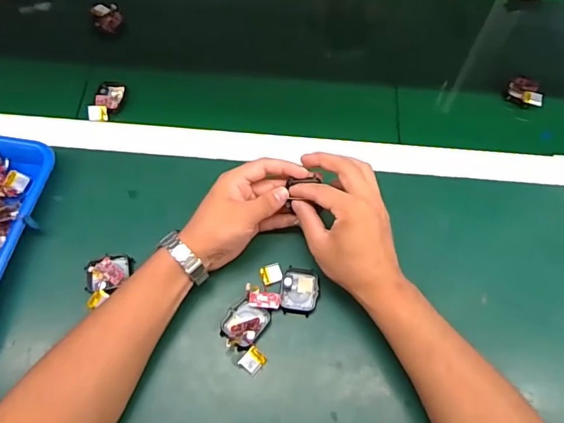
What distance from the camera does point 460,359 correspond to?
0.370 metres

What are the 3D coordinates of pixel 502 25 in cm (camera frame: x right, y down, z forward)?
(41.3, -34.6, 83.9)

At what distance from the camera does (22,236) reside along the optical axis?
1.500 feet

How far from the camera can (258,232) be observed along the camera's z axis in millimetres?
473

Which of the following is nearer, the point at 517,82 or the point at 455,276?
the point at 455,276

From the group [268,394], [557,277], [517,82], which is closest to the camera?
[268,394]

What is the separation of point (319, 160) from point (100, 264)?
245 millimetres

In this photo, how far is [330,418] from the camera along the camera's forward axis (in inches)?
15.94

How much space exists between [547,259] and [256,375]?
322 mm

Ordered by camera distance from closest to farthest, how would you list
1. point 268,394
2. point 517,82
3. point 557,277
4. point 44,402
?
point 44,402 < point 268,394 < point 557,277 < point 517,82

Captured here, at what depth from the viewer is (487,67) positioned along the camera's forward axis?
0.895m

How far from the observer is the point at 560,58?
2.585 ft

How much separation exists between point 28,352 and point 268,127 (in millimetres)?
395

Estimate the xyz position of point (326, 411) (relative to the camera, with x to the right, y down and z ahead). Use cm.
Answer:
(4.1, 18.1, 40.8)

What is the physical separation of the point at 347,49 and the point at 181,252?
33.98 inches

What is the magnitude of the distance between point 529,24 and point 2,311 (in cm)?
91.5

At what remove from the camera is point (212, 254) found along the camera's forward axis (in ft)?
1.389

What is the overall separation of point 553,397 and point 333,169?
292 millimetres

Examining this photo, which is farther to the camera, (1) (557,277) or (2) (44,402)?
(1) (557,277)

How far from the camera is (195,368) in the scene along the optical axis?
43.0cm

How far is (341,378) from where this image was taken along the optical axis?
0.422m

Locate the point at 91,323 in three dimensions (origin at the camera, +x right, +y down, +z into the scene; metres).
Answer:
(-0.164, 0.097, 0.388)
